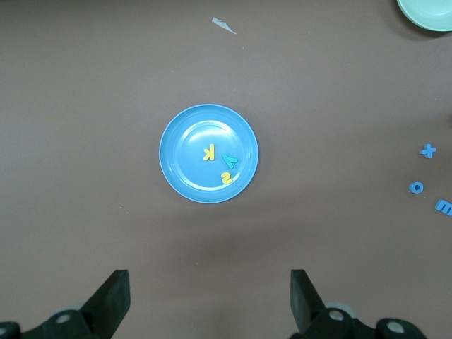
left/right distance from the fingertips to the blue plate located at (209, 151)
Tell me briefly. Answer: 29 millimeters left to line up with the blue plate located at (209, 151).
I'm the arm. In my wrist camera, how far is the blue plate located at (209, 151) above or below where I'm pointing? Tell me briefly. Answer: Approximately 70 millimeters up.
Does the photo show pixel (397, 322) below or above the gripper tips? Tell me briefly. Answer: In the photo, pixel (397, 322) is below the gripper tips.
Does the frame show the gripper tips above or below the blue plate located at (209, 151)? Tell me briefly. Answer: The gripper tips appear below the blue plate located at (209, 151) in the frame.
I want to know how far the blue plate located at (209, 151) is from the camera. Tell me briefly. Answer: That's 558 millimeters.
